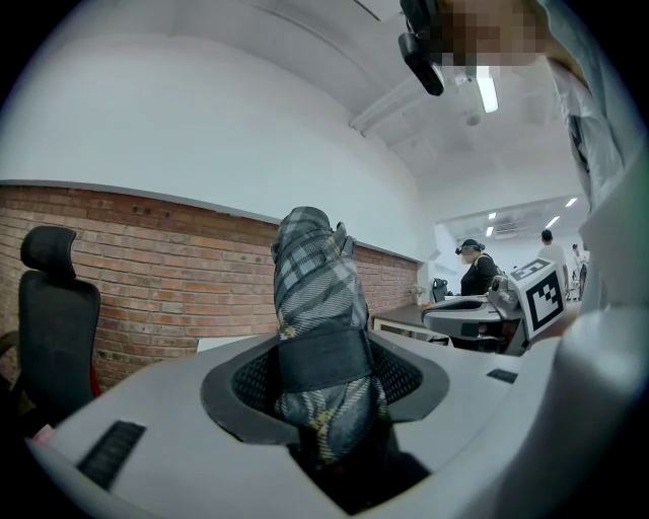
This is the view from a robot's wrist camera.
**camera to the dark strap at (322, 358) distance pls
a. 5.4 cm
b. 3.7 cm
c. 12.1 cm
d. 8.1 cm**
d.

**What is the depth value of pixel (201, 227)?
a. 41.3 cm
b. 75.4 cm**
b.

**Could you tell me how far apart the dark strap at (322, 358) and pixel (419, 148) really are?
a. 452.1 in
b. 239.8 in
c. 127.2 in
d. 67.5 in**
c.

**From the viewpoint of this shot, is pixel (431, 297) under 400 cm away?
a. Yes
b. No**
a.

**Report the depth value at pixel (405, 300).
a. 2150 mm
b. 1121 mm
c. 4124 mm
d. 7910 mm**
a.

